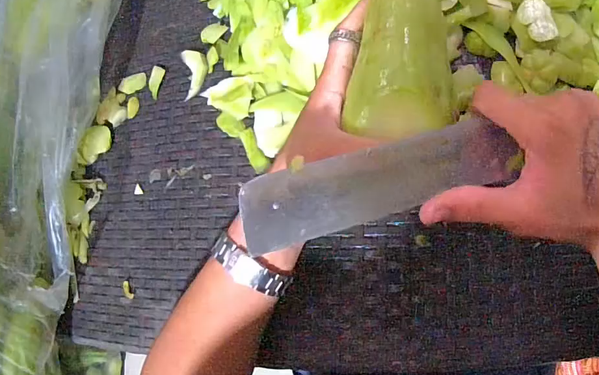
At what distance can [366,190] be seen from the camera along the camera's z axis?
0.20m

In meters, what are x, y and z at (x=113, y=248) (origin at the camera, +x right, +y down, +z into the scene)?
(-0.199, 0.059, 0.390)

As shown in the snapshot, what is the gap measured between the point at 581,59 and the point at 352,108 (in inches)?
10.68

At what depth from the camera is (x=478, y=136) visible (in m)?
0.22

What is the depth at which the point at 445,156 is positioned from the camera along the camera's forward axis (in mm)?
214

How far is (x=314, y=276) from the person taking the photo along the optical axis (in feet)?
1.11

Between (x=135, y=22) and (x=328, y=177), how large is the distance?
1.364 ft

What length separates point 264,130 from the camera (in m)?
0.38

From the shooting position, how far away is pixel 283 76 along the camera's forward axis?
14.89 inches

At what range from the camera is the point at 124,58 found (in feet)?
1.49

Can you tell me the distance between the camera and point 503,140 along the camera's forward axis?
0.733 ft

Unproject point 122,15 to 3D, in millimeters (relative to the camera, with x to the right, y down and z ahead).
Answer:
(-249, -237, 480)

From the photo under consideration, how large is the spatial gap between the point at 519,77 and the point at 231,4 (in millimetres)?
306

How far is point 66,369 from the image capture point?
0.84 meters

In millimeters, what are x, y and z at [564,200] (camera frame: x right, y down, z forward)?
(152, 5, 196)
